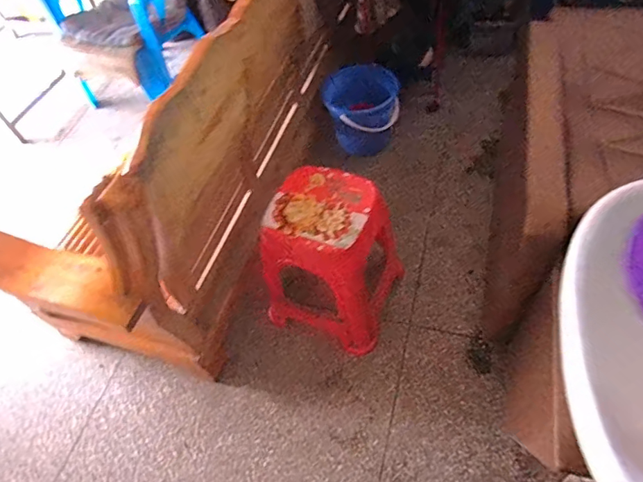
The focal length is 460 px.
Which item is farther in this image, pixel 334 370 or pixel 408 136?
pixel 408 136

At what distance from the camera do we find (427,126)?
1.94 meters

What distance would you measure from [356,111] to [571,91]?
86.3 cm

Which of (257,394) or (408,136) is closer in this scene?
(257,394)

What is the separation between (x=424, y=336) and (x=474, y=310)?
173 mm

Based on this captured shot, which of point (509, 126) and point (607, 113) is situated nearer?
point (607, 113)

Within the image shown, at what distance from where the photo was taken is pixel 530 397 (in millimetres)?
998

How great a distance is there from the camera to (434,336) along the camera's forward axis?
1.42 meters

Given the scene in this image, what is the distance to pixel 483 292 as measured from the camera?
1404mm

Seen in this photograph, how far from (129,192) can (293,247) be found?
47.5 cm

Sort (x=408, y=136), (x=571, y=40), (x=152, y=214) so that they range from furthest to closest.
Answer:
(x=408, y=136) → (x=571, y=40) → (x=152, y=214)

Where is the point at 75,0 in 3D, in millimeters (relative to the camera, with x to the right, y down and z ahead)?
(-1162, -1141, 2197)

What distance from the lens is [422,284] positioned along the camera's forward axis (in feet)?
5.10

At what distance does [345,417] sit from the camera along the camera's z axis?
4.288 feet

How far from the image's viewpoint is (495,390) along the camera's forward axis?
129.5 centimetres

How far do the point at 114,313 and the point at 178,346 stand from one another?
0.28 metres

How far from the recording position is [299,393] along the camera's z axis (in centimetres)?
137.1

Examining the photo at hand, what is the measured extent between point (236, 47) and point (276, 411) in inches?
38.84

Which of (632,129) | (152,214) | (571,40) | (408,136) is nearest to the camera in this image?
(152,214)

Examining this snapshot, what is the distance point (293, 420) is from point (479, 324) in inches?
24.17

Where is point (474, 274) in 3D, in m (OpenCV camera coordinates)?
(0.495, 0.110, 1.477)

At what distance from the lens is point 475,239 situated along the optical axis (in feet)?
5.11

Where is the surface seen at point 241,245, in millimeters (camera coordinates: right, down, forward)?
(-252, 13, 1456)
